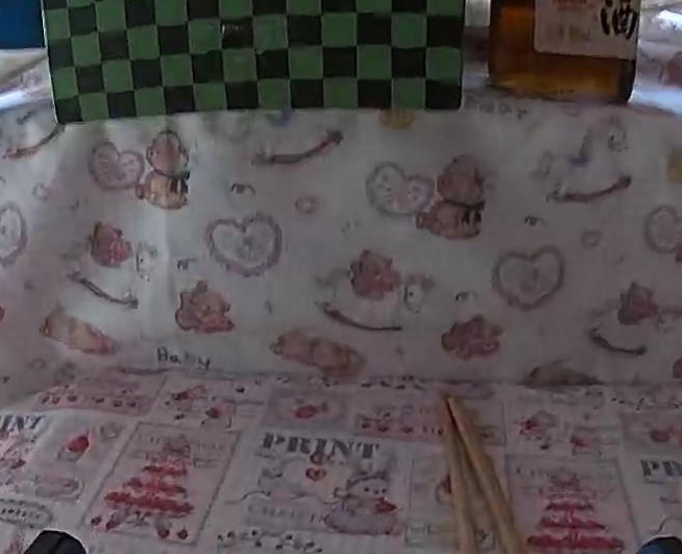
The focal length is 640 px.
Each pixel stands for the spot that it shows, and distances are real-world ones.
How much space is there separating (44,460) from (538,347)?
249 mm

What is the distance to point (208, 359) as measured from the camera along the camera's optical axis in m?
0.33

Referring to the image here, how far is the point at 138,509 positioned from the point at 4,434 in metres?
0.11

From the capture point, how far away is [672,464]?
0.857 ft

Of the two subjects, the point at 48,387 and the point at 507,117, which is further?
the point at 48,387

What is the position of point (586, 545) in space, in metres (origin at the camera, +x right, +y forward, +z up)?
(0.097, 0.222, -0.103)

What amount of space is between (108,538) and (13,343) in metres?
0.15

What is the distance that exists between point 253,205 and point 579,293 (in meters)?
0.16

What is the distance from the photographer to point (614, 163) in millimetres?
269

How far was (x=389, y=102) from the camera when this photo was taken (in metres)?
0.25

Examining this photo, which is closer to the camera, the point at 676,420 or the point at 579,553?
the point at 579,553

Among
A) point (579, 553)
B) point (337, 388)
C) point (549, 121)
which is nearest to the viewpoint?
point (579, 553)

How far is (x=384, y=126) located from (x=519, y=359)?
0.14 m

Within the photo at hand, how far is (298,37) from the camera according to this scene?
9.35 inches

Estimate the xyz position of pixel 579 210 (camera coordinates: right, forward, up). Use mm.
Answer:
(109, 281, 33)

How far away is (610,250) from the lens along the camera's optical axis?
0.29 m

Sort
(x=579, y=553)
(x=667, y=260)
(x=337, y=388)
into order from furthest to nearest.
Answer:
1. (x=337, y=388)
2. (x=667, y=260)
3. (x=579, y=553)

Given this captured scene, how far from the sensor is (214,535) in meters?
0.23

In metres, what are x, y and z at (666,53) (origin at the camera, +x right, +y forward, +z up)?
(0.200, 0.346, 0.145)

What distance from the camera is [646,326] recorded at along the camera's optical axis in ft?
0.99

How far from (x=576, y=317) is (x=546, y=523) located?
0.354 feet

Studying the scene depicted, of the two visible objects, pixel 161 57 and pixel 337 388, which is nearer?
pixel 161 57

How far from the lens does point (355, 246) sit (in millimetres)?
293
